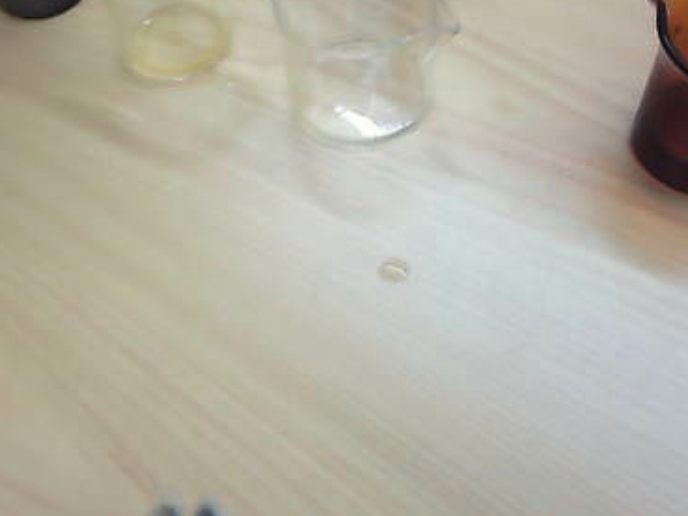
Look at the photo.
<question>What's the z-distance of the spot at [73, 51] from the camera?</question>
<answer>approximately 37.4cm</answer>
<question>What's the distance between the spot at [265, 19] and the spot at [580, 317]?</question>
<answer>approximately 18.8cm</answer>
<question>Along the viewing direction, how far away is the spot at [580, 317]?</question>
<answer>approximately 29.8cm</answer>
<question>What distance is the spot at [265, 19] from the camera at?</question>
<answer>approximately 37.5cm</answer>
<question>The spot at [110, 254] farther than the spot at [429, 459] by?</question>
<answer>approximately 4.3cm</answer>
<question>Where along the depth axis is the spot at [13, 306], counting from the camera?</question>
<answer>approximately 31.2cm</answer>
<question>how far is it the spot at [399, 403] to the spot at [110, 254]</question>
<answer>approximately 12.3cm</answer>
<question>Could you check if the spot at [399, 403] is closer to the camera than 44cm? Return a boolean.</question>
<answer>true</answer>
